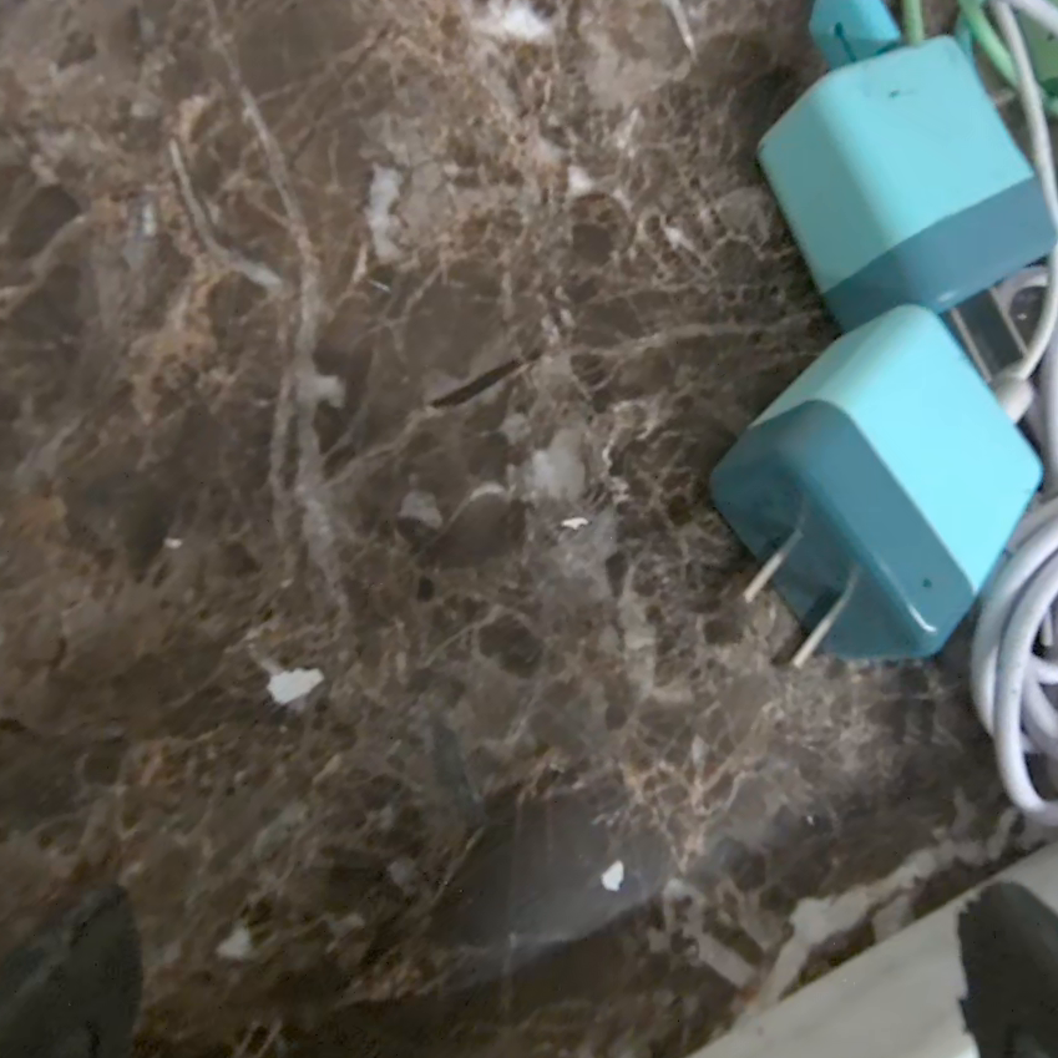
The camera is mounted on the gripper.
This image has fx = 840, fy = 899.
Would the teal charger plug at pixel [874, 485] appear on the left or right if this photo were shown mirrored? left
Which side edge of the image, right or left, would the teal charger plug reach if pushed sideways along the longest route out? left
